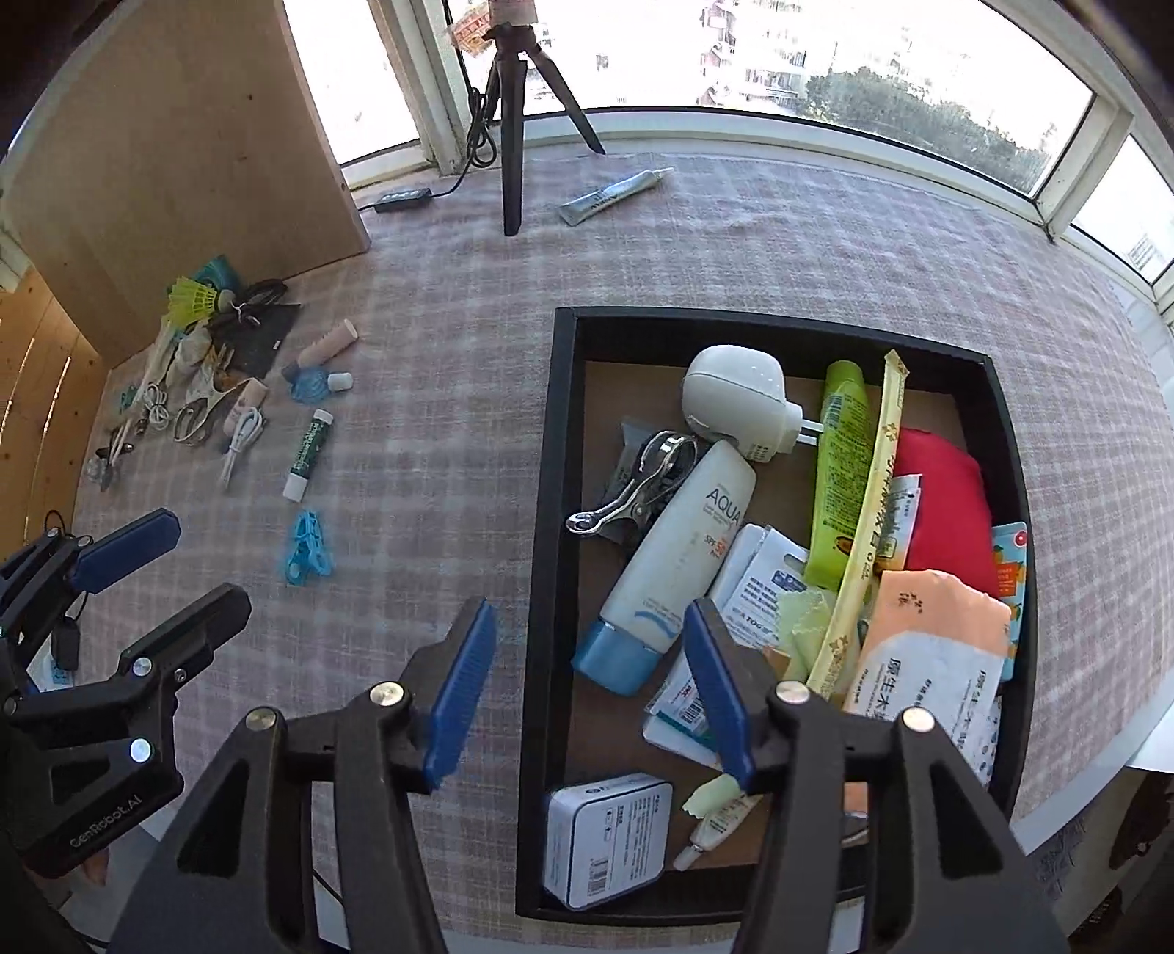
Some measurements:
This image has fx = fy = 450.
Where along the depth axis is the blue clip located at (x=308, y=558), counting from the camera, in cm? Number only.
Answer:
26.1
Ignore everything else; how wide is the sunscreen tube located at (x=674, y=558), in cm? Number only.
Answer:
4.2
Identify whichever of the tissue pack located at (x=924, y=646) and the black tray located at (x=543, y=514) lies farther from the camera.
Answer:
black tray
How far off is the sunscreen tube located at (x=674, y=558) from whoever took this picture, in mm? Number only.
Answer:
219
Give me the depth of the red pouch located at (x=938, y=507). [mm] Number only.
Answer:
202
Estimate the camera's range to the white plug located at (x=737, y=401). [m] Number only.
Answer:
0.222
